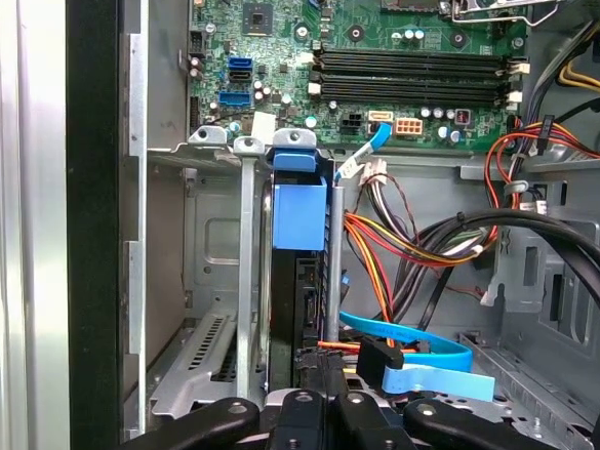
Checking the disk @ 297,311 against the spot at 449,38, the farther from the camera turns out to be the spot at 449,38.
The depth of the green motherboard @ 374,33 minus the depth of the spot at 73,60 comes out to 15.1 centimeters.
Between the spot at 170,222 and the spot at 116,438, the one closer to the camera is the spot at 116,438.
